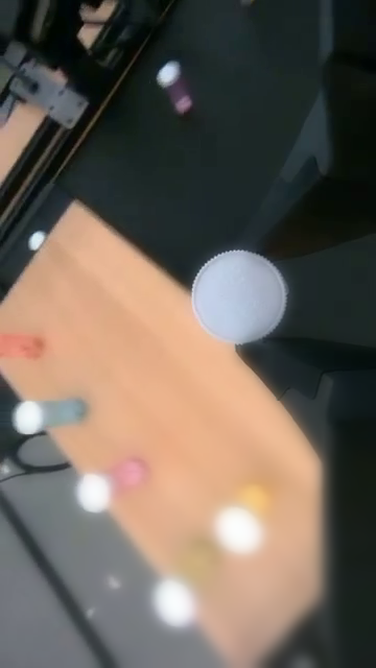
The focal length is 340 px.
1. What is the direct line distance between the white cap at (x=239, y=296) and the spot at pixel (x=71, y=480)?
About 160.2 cm apart.
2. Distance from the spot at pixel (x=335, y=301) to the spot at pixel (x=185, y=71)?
Around 41.8 cm.
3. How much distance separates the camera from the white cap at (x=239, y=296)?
The depth is 9.7 cm.
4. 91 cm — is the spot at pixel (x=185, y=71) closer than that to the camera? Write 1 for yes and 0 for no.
1
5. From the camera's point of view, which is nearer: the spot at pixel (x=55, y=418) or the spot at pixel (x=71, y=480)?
The spot at pixel (x=55, y=418) sits closer.
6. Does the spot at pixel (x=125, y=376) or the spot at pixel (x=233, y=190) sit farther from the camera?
The spot at pixel (x=233, y=190) is farther.
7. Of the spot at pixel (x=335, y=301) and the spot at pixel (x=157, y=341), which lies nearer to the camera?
The spot at pixel (x=157, y=341) is in front.
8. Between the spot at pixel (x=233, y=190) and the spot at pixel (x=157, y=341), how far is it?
Approximately 26.7 cm.
